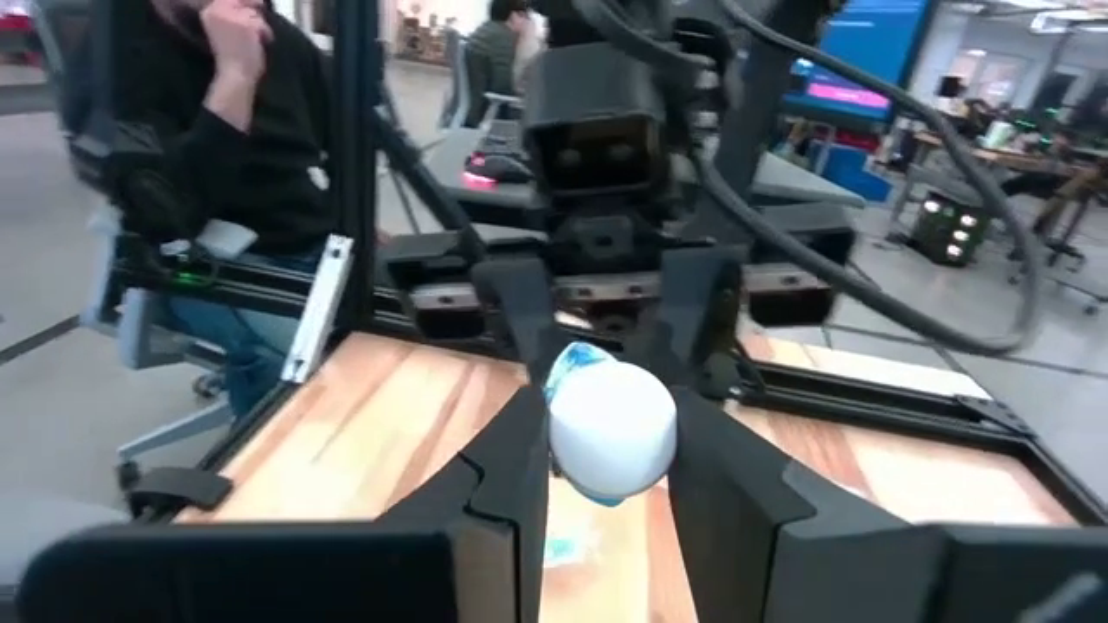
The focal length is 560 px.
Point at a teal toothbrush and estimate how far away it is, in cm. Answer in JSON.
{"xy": [610, 424], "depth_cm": 9.4}
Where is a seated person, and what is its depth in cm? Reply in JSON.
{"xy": [193, 104], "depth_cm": 66.4}
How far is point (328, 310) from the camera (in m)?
0.55
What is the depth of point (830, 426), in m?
0.59
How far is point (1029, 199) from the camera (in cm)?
415.2
